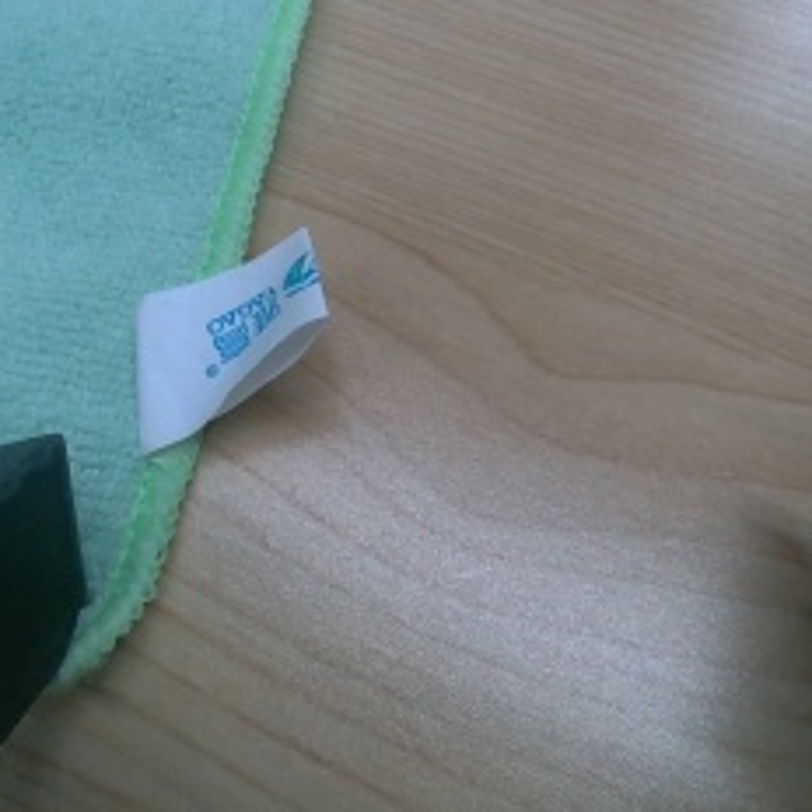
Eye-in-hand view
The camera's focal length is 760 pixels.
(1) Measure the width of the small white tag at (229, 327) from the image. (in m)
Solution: My estimate is 0.018 m.
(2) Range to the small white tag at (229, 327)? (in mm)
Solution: I'd estimate 106 mm.
